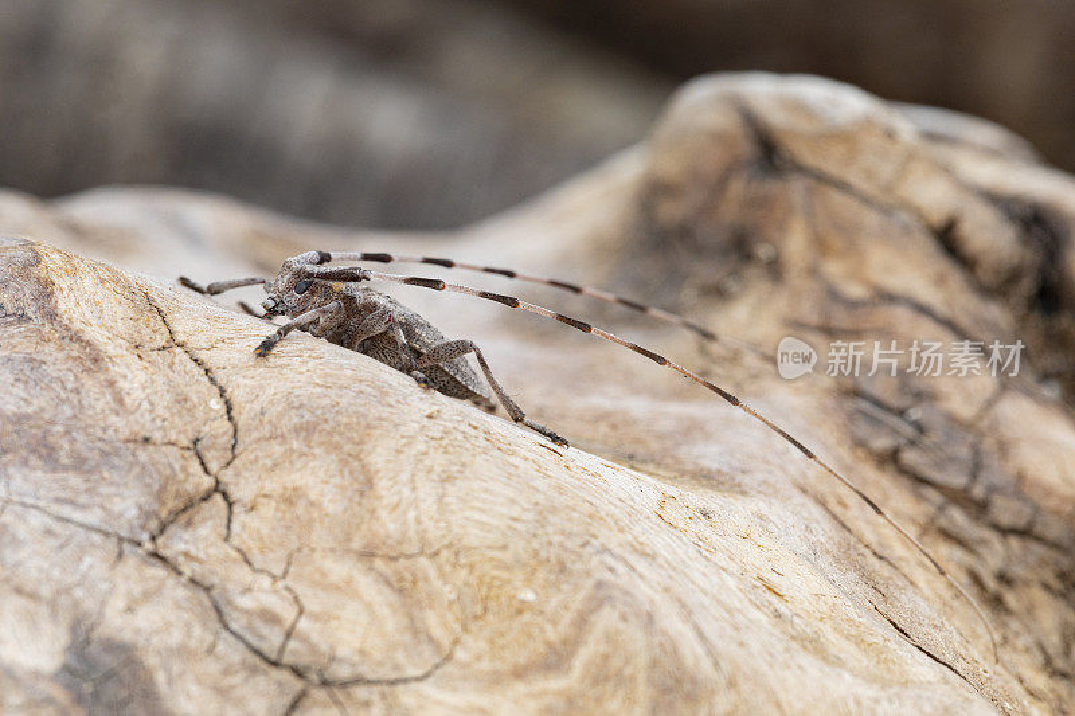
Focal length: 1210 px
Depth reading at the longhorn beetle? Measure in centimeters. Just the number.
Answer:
7.4
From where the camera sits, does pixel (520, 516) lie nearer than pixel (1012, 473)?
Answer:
Yes.
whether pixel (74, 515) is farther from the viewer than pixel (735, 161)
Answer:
No.
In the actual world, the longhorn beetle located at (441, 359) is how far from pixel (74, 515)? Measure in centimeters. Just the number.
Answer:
2.5
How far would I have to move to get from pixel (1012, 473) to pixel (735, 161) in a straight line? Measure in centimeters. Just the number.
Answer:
3.6
